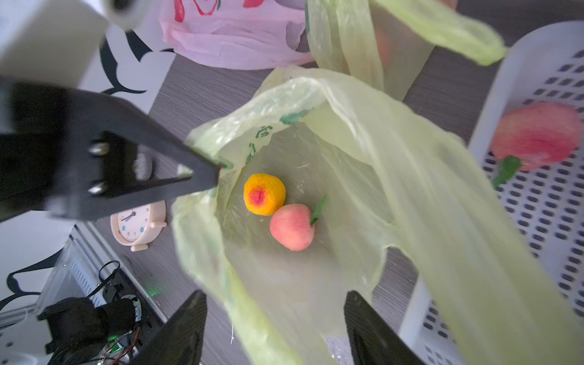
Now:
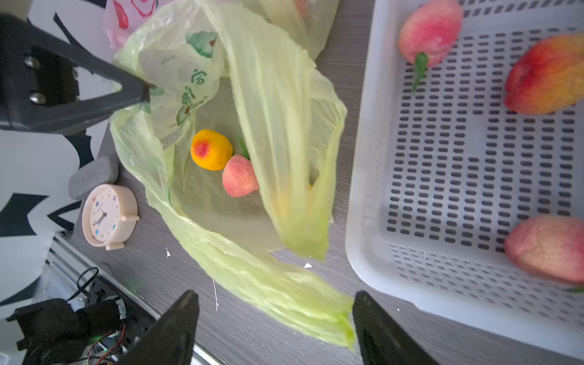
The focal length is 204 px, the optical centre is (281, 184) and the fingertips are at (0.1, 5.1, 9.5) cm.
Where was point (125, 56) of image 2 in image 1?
[205, 140]
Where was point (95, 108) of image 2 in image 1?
[159, 195]
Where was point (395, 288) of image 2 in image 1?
out of view
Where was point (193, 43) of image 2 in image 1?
[285, 119]
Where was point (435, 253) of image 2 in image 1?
out of view
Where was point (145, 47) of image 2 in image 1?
[235, 138]
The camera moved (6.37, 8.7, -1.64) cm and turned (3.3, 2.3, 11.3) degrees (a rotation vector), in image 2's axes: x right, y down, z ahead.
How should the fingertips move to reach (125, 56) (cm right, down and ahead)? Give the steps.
In image 1: (205, 140)
Lens distortion: small
With the camera's turn undone = (205, 140) rotated by (-3.3, -2.3, -11.3) degrees = (190, 168)
Disparity in y = 168 − 56 = 112 px
Pixels from centre = 168 − 184 = -16 px
Depth = (focal length × move down − pixels from centre × move ahead) / disparity = (204 × 8.7 − (-16) × (-1.64)) / 112 = (1774.8 − 26.24) / 112 = 1748.56 / 112 = 15.6 cm
Right of the camera ≈ -11.9 cm
Down from the camera ≈ -9.2 cm
Offset = (right, down, depth) − fingertips = (-11.9, -9.2, 15.6) − (0.1, 5.1, 9.5) = (-12.0, -14.3, 6.1) cm
Between the fingers? no
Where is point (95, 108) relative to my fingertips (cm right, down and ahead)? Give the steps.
In image 1: (159, 195)
Lens distortion: small
With the camera's turn undone = (159, 195) rotated by (-3.3, -2.3, -11.3) degrees = (152, 233)
Disparity in y = 233 − 108 = 125 px
Pixels from centre = 233 − 184 = 49 px
Depth = (focal length × move down − pixels from centre × move ahead) / disparity = (204 × 8.7 − 49 × (-1.64)) / 125 = (1774.8 − (-80.36)) / 125 = 1855.16 / 125 = 14.8 cm
Right of the camera ≈ -13.4 cm
Down from the camera ≈ -5.2 cm
Offset = (right, down, depth) − fingertips = (-13.4, -5.2, 14.8) − (0.1, 5.1, 9.5) = (-13.5, -10.3, 5.3) cm
Between the fingers? no
